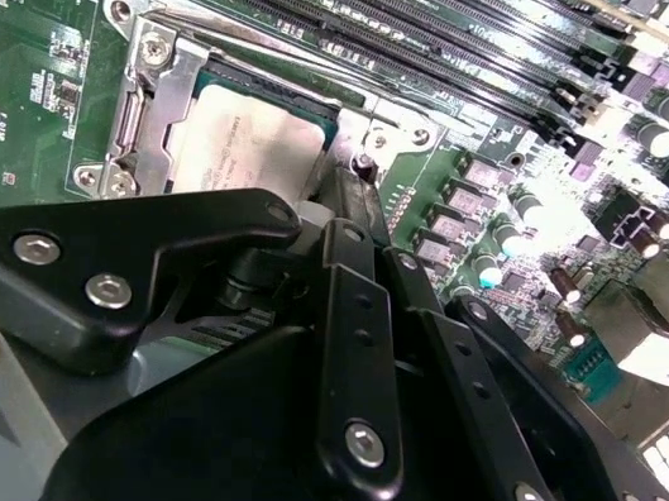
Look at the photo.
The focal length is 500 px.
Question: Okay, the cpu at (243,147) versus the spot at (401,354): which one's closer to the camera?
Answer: the spot at (401,354)

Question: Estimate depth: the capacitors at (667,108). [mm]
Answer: 149 millimetres

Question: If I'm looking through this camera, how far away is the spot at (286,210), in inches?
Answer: 4.7 inches

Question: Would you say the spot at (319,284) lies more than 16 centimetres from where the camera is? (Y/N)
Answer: N

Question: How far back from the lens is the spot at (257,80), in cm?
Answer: 14.3 centimetres

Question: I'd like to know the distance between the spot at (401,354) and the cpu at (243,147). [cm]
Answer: 8.0 centimetres

